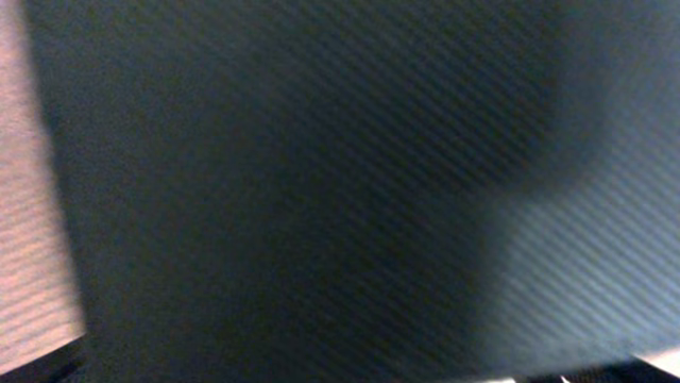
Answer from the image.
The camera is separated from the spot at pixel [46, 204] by 4.6 in.
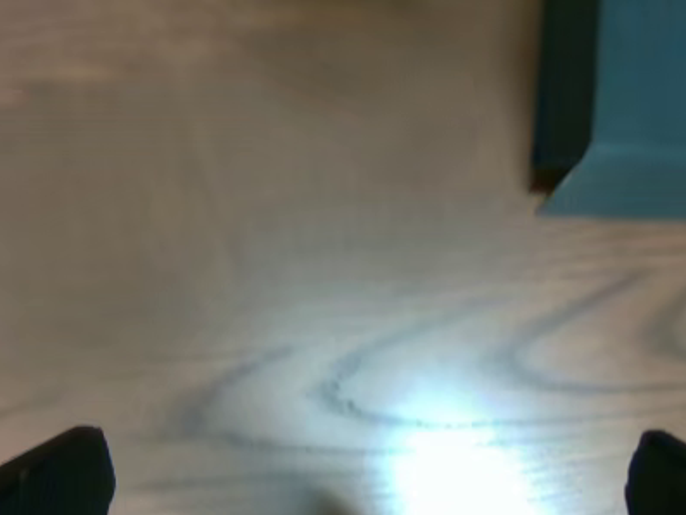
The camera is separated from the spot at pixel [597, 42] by 9.5 in.
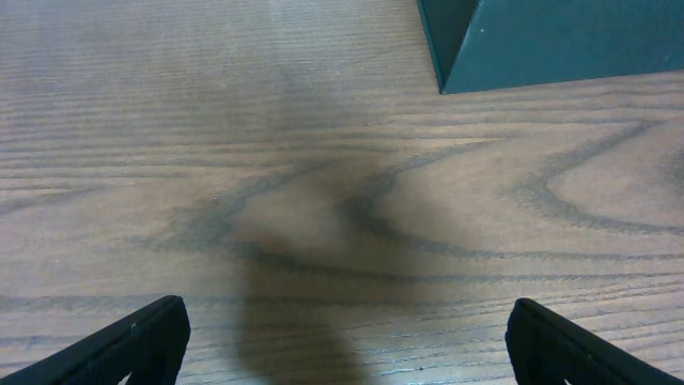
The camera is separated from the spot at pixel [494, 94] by 9.2 in.
